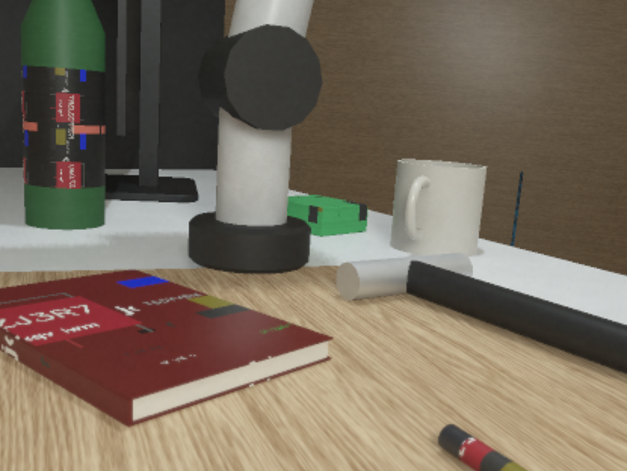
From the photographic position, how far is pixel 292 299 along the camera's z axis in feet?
1.556

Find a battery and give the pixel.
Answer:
(491, 464)

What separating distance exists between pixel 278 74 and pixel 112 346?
268 mm

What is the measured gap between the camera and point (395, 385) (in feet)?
1.096

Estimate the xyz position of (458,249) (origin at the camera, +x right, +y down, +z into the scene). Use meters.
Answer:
(0.137, 0.014, 0.662)

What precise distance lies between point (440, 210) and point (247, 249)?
21.0cm

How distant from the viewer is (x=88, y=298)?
15.86 inches

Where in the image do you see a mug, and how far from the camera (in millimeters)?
[437,207], 652 millimeters

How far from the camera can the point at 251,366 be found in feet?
1.057

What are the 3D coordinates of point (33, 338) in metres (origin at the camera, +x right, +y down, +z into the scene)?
(-0.133, 0.049, 0.330)

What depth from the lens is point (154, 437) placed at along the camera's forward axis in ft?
0.873

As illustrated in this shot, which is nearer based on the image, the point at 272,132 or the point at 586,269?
the point at 272,132

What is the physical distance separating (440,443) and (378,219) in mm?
612

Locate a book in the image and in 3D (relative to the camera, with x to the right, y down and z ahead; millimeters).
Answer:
(136,340), at (-86, 51, 337)

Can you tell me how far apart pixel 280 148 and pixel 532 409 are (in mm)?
303

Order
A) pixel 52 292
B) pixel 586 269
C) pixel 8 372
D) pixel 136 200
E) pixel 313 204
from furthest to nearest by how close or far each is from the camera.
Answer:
pixel 136 200 → pixel 313 204 → pixel 586 269 → pixel 52 292 → pixel 8 372

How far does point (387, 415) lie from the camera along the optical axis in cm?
29.9

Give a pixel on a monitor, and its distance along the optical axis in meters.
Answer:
(145, 64), 0.939 meters

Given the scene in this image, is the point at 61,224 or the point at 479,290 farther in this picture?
the point at 61,224

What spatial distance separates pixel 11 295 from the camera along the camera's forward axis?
0.398 meters

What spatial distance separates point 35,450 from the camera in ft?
0.819
